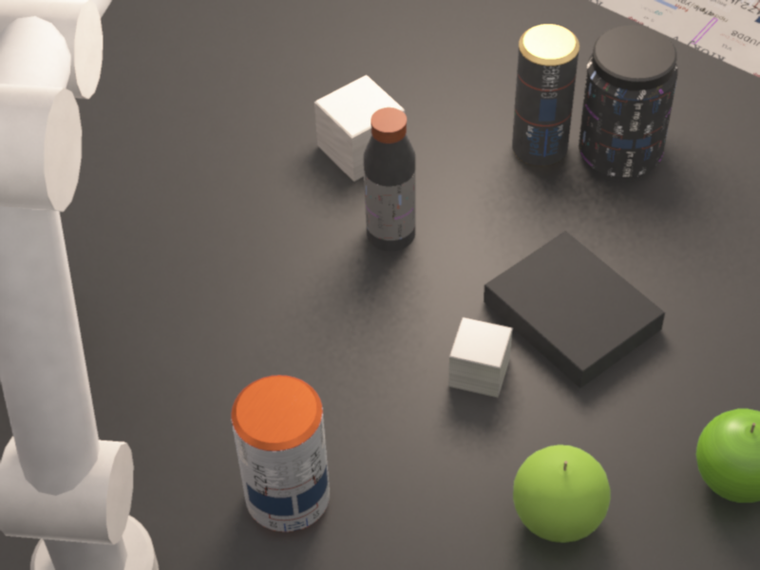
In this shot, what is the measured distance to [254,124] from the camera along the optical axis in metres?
1.418

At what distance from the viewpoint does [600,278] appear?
1.254 meters

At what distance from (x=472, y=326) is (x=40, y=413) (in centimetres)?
40.6

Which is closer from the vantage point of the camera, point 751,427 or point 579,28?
point 751,427

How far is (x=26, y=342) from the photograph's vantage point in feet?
2.897

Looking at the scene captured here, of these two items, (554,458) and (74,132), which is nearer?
(74,132)

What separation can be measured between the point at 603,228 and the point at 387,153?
22.8 centimetres

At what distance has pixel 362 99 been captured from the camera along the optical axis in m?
1.351

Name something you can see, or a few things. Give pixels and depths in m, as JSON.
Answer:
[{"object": "cube", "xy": [350, 123], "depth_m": 1.332}, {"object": "box", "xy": [573, 308], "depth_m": 1.234}]

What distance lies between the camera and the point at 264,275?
129.6cm

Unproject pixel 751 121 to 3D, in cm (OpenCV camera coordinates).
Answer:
(35.8, -15.8, 140.7)

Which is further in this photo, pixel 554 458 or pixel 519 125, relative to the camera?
pixel 519 125

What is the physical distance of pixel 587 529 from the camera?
1086 mm

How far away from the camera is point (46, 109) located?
0.793 m

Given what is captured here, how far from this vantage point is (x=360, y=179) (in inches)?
53.89

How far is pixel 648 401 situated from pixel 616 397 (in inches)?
1.04

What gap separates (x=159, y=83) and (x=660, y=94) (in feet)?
1.639

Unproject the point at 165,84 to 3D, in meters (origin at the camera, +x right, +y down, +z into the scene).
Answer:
(-0.213, -0.200, 1.457)
